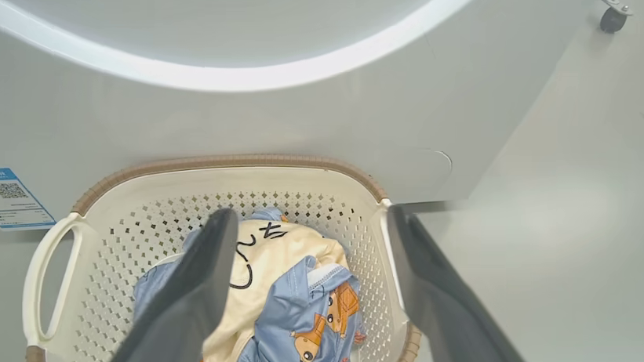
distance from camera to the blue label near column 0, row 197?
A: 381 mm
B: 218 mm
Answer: A
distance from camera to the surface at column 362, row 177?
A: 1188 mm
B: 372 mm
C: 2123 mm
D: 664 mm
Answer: B
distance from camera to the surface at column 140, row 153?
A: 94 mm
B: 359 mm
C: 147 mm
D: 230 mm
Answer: B
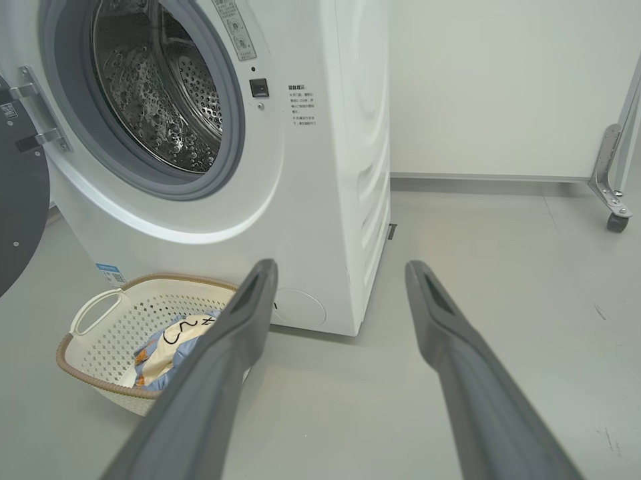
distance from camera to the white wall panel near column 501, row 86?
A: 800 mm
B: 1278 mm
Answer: A
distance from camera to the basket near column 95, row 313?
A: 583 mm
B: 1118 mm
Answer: A
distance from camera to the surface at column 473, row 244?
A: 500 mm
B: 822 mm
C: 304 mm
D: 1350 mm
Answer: B
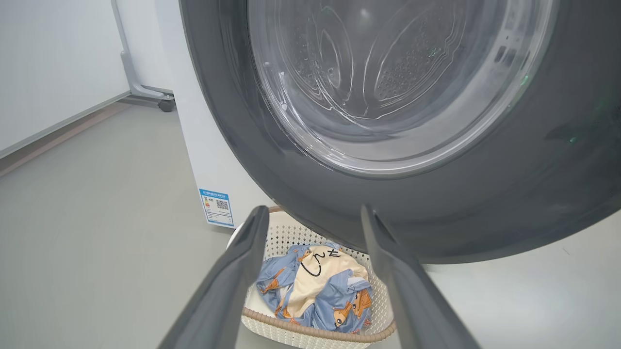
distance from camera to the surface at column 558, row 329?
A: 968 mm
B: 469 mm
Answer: B
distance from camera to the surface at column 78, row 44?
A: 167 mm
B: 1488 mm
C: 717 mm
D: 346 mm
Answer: C
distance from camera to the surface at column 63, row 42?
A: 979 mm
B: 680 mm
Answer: B
